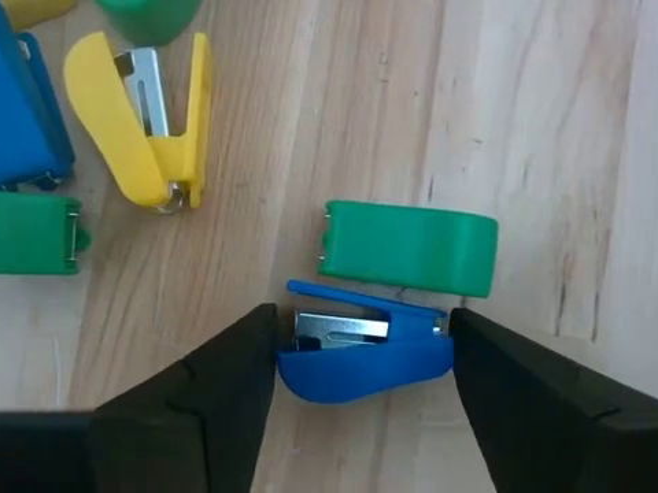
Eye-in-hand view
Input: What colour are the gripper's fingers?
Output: Black
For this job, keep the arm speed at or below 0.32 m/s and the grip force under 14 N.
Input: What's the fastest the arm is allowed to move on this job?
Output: The arm may move at up to 0.32 m/s.
Input: Estimate the true distance between the small blue stapler @ column 366, row 351 and the point at column 15, row 51. (Unit: mm)
Output: My estimate is 98mm.
Input: Roughly how much farther back than the point at column 566, row 380 is the point at column 15, row 51 in mm?
Output: I'd say 25mm.
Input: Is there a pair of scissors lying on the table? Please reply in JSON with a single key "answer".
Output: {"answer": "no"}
Input: Is the separation between the point at column 590, row 380 and the camera under 30mm?
Output: no
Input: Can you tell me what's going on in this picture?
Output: A black gripper has its fingers around a small blue stapler on a light wooden surface, with other green, yellow and blue items nearby.
